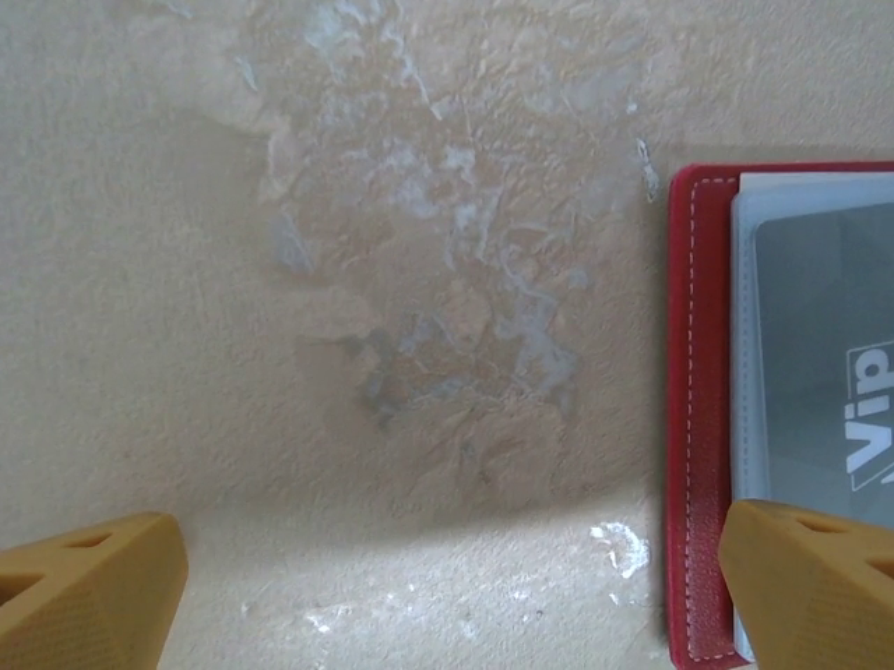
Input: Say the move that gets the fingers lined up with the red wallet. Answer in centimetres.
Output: Right 4.8 centimeters, up 5.2 centimeters
